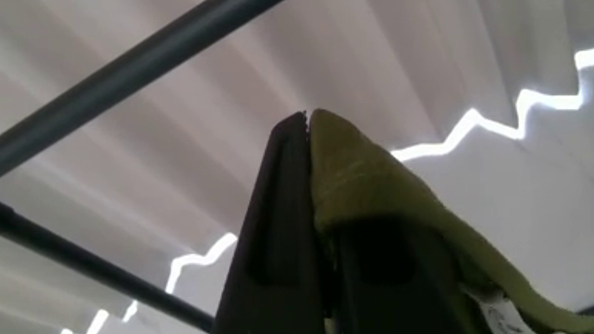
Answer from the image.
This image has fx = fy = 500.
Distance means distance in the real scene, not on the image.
Operator: Measure how far the point at x=553, y=5 and the point at x=565, y=223 are from each other. Reply in plain English.
Robot: Straight line: 0.52 meters.
Operator: Between the point at x=342, y=93 and the point at x=208, y=227, which is nearer the lens? Reply in plain English.
Robot: The point at x=342, y=93 is in front.
Operator: What's the as-the-crow-flies distance from the point at x=342, y=93 to the point at x=473, y=108? Reply in plain English.
Robot: I get 0.41 meters.
Operator: For this image, determine the depth of the point at x=473, y=108. Reply in plain English.
Robot: Somewhere near 1.42 meters.
Operator: How distant is the point at x=99, y=299 from the point at x=208, y=227? Reply in plain English.
Robot: About 0.48 meters, straight-line.
